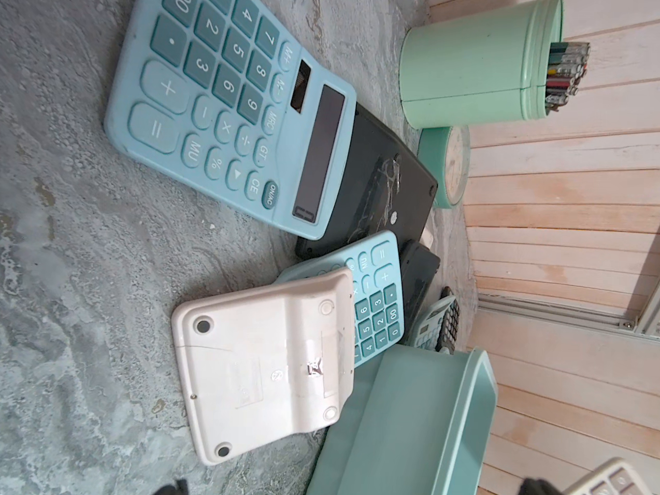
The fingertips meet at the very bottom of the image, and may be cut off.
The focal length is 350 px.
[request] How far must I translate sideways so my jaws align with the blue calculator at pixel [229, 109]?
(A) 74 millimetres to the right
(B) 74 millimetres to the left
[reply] (B) 74 millimetres to the left
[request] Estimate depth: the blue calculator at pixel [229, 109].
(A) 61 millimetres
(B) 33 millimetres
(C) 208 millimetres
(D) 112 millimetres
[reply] (C) 208 millimetres
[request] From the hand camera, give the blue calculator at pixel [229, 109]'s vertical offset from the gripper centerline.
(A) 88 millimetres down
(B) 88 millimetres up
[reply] (B) 88 millimetres up
